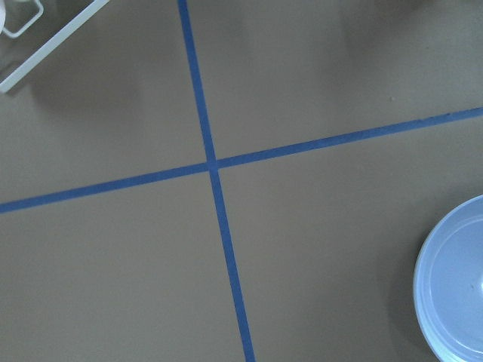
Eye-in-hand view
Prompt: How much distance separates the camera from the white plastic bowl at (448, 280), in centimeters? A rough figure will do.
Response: 37 centimeters

